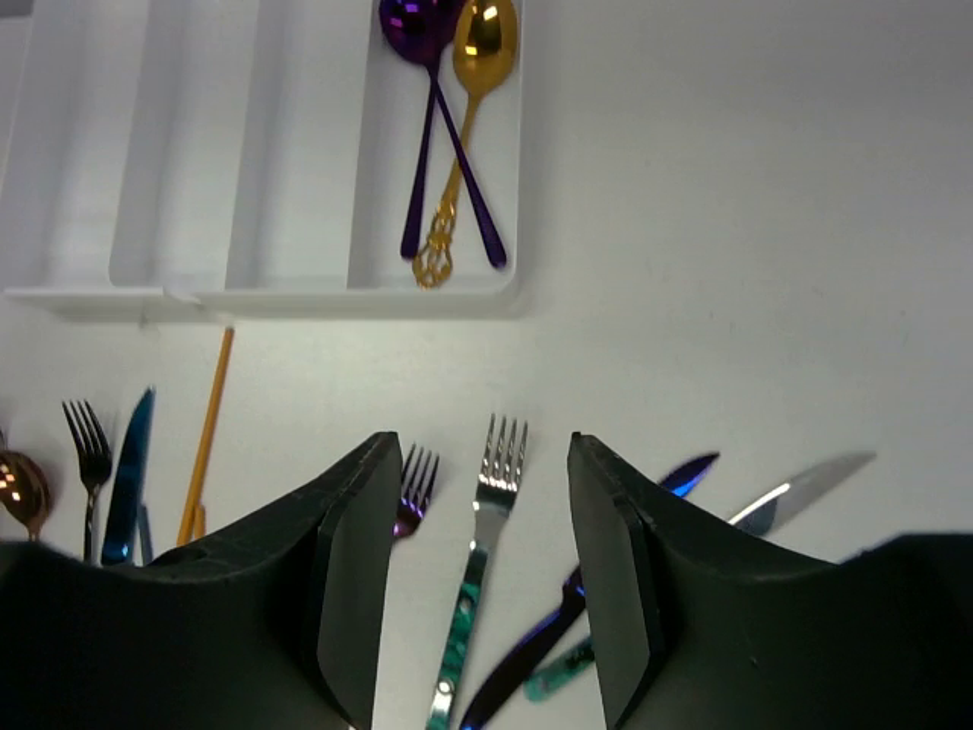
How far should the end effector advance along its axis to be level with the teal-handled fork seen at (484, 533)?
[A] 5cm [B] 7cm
B
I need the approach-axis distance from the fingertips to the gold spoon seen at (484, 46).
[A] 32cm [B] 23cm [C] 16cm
A
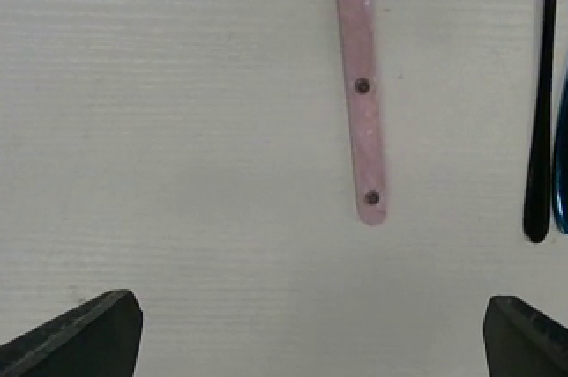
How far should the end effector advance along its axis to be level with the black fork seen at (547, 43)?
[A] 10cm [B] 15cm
B
